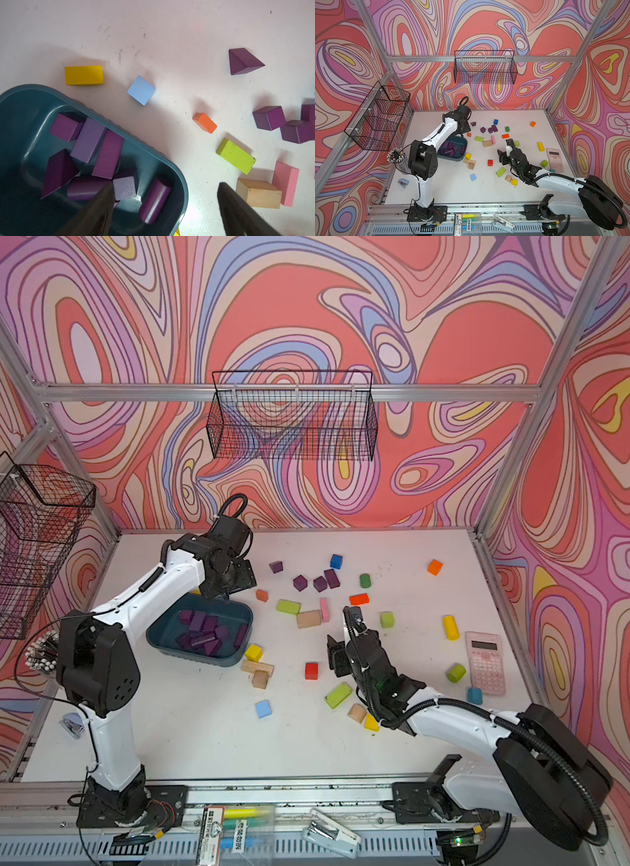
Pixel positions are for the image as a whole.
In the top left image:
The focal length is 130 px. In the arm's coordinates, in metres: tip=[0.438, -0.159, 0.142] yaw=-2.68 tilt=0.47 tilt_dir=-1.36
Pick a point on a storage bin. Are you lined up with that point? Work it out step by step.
Storage bin: at (10, 114)
Where the gripper would land: (159, 160)
Offset right in the image ≈ -0.170 m
Offset up in the image ≈ 0.052 m
Image right, in the arm's axes = (cos(yaw), sin(yaw)) = (cos(-2.68), sin(-2.68)) = (-0.895, -0.445)
Image up, in the arm's axes = (-sin(yaw), cos(yaw)) = (0.445, -0.895)
Move = offset right × image right + offset up × image up = -0.170 × (-0.895, -0.445) + 0.052 × (0.445, -0.895) = (0.175, 0.029) m
Target = tip + move = (0.438, -0.159) + (0.175, 0.029) = (0.613, -0.130) m
Length of the move = √(0.175² + 0.029²) = 0.177 m
Lined up (within 0.02 m)? 0.177 ≥ 0.02, so no
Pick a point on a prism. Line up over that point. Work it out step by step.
Prism: at (241, 61)
Where the gripper would land: (159, 160)
Offset right in the image ≈ 0.130 m
Offset up in the image ≈ 0.126 m
Image right, in the arm's axes = (cos(yaw), sin(yaw)) = (cos(-2.68), sin(-2.68)) = (-0.895, -0.445)
Image up, in the arm's axes = (-sin(yaw), cos(yaw)) = (0.445, -0.895)
Move = offset right × image right + offset up × image up = 0.130 × (-0.895, -0.445) + 0.126 × (0.445, -0.895) = (-0.060, -0.171) m
Target = tip + move = (0.438, -0.159) + (-0.060, -0.171) = (0.378, -0.330) m
Length of the move = √((-0.060)² + (-0.171)²) = 0.181 m
Already lined up (within 0.02 m)? 0.181 ≥ 0.02, so no
